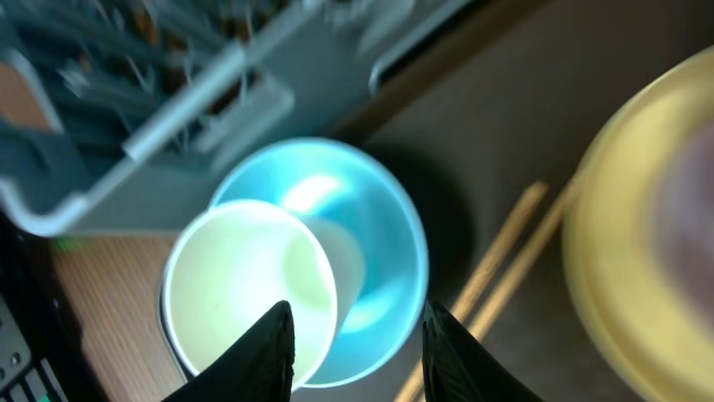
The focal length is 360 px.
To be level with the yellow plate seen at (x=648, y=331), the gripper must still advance 0.064m.
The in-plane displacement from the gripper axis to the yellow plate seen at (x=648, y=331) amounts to 0.146m to the right and 0.062m down.
